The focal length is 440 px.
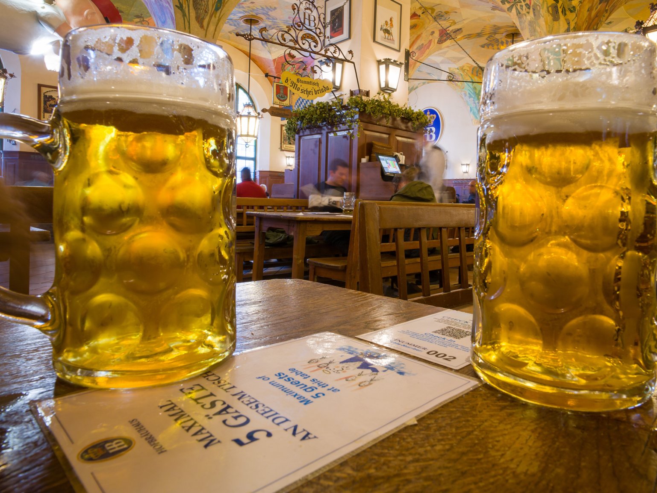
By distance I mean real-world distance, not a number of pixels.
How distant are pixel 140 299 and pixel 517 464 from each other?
314mm

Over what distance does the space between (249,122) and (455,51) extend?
7.53 m

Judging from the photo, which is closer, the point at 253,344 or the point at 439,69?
the point at 253,344

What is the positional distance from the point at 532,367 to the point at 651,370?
3.8 inches

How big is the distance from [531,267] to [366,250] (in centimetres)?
81

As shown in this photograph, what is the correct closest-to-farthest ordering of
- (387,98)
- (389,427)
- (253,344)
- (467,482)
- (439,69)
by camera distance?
(467,482), (389,427), (253,344), (387,98), (439,69)

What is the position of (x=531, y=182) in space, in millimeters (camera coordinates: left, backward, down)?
(-168, -345, -52)

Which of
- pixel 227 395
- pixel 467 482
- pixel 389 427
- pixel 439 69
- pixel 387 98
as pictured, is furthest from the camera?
pixel 439 69

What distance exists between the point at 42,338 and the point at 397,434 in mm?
424

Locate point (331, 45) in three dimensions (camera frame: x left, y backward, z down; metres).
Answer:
(-0.06, -5.63, -2.58)

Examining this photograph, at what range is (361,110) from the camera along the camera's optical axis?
5998 mm

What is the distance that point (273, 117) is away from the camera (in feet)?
44.3

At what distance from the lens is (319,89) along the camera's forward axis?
19.0 feet

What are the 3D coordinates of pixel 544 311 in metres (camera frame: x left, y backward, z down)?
(-0.17, -0.34, 0.05)

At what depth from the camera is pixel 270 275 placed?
12.6 ft

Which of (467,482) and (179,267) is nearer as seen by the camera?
(467,482)

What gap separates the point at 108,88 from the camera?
0.37 metres

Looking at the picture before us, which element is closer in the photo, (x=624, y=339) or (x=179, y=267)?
(x=624, y=339)

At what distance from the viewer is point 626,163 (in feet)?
1.04

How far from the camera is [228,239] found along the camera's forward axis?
1.44ft

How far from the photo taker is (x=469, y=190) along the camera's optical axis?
12321 millimetres

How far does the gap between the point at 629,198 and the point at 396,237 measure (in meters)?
0.94

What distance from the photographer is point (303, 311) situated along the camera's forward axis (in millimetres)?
645
